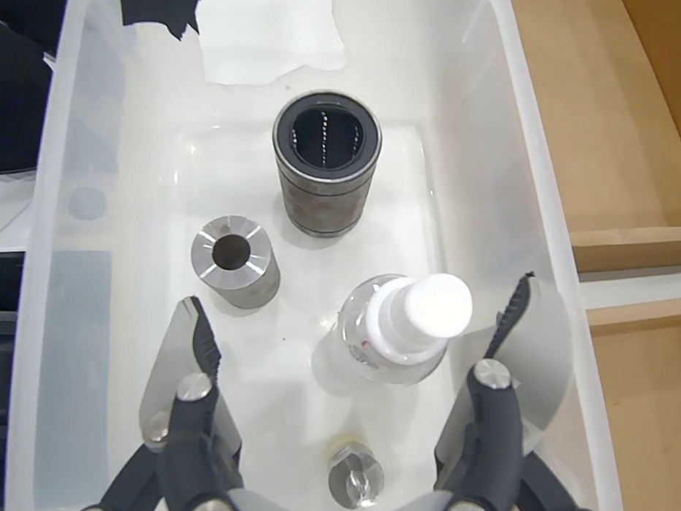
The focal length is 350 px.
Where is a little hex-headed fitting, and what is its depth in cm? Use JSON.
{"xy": [356, 474], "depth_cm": 15.0}
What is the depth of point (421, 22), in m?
0.174
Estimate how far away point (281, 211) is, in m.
0.226
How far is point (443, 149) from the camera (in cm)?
23.4
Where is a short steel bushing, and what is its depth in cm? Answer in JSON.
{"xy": [234, 272], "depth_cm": 16.4}
